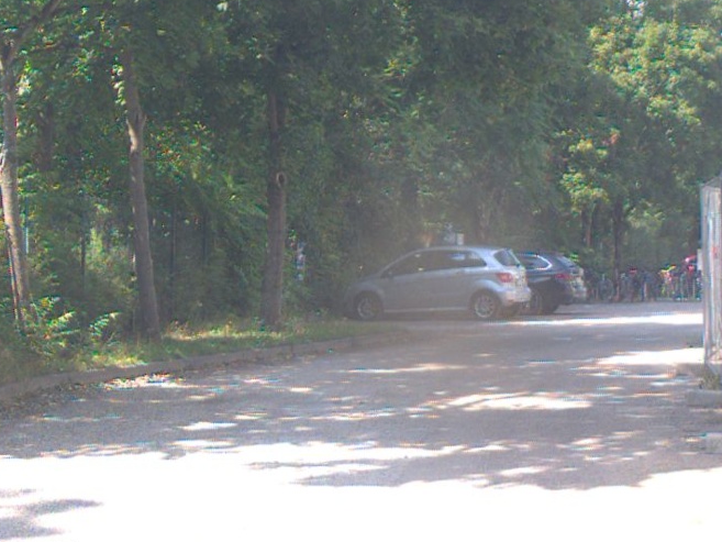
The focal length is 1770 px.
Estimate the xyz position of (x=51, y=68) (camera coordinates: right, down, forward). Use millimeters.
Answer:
(-4258, -2643, 24123)

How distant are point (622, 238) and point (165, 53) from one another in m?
45.7

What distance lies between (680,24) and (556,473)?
53.9 meters

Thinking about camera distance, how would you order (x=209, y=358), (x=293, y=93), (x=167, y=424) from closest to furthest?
1. (x=167, y=424)
2. (x=209, y=358)
3. (x=293, y=93)

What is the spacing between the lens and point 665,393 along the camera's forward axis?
56.0ft

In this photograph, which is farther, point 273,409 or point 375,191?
point 375,191

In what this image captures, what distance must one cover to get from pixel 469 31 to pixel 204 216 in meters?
8.25

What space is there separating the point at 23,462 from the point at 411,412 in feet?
14.0

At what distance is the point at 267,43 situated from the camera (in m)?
25.9

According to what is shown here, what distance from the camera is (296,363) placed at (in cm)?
2224

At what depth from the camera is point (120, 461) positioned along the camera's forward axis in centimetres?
1253

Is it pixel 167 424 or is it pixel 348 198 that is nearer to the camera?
pixel 167 424

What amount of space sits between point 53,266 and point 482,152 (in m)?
23.7

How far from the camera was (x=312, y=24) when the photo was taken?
24836mm

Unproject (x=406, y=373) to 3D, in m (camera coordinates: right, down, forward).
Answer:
(0.50, 1.11, 20.18)

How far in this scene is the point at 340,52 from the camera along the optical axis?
24.8 meters

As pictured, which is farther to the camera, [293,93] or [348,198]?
[348,198]

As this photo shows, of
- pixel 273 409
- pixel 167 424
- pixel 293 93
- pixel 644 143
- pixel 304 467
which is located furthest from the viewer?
pixel 644 143

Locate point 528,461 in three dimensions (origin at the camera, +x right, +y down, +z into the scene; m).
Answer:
(1.16, 1.26, 12.46)

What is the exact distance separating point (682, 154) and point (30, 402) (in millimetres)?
50256

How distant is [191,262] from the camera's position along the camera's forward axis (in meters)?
32.0

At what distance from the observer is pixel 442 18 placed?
2580cm

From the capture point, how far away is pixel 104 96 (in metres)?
26.3
